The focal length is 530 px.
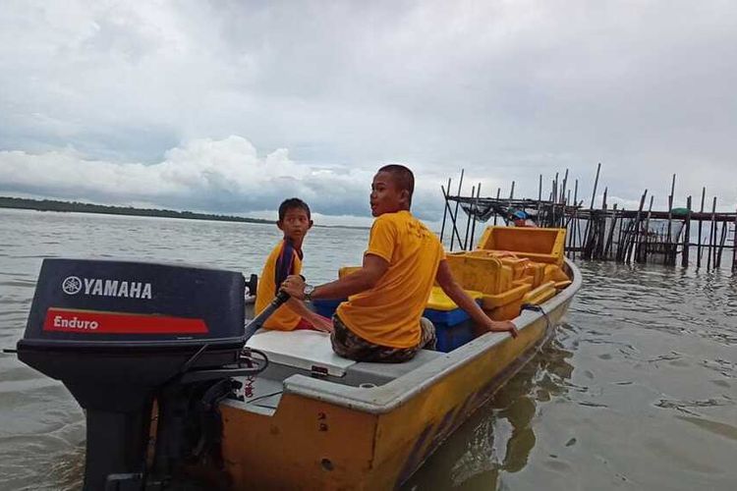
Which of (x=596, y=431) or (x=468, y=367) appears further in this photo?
(x=596, y=431)

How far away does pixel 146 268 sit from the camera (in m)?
2.13

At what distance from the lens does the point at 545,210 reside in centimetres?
2505

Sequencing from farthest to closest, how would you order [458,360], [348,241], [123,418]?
[348,241] > [458,360] > [123,418]

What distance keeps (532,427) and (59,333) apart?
3207 millimetres

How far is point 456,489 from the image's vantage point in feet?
9.59

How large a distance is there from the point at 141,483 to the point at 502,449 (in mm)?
2311

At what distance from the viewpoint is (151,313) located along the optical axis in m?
2.08

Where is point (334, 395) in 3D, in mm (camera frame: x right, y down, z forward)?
(-134, 592, 2088)

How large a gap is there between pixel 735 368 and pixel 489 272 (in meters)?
3.34

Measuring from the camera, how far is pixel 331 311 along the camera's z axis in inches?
170

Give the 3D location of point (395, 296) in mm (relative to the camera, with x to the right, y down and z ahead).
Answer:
(144, 269, 2814)

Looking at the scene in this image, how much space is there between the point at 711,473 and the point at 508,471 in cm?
130

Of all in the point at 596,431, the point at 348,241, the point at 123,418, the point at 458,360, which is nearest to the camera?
the point at 123,418

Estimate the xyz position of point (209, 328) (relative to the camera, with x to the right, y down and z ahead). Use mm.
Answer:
(-659, 345, 2195)

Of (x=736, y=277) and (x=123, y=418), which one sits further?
(x=736, y=277)

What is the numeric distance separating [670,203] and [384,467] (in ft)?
85.8

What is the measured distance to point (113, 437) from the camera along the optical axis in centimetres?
208

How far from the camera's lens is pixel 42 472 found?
2.86 meters

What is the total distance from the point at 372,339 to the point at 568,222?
82.9 feet

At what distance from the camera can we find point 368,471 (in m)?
2.15

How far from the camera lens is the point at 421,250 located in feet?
9.20

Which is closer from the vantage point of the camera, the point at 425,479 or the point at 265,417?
the point at 265,417
